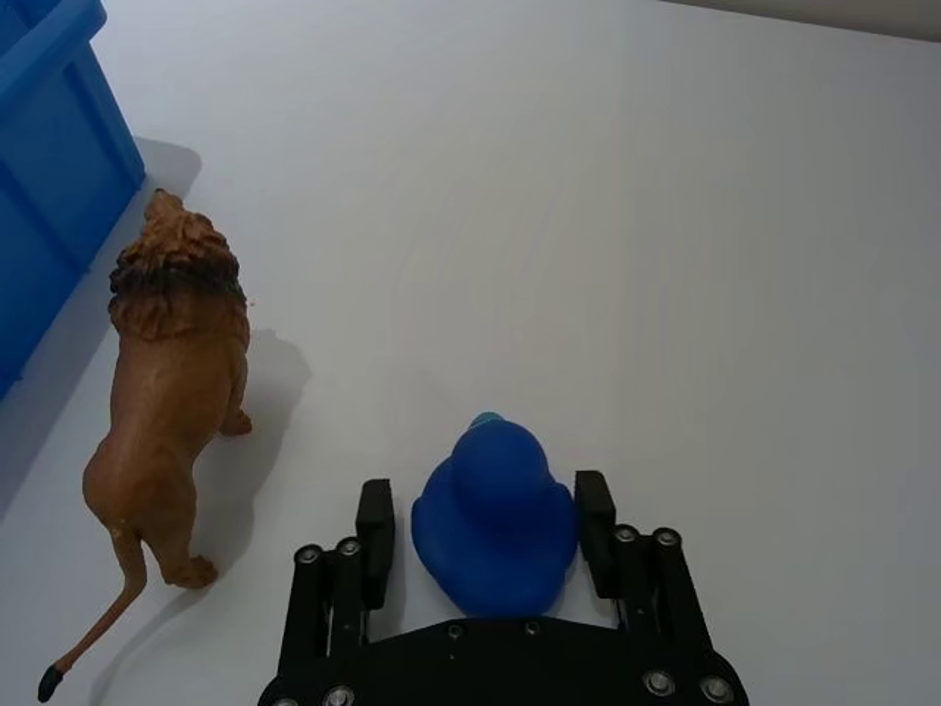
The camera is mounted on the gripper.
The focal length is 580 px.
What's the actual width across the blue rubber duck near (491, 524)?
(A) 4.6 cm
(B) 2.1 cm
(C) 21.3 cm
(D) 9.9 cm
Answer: A
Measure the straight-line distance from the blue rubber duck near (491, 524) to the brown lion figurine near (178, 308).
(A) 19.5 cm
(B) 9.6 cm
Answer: B
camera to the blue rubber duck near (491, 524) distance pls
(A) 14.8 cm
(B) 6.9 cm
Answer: A
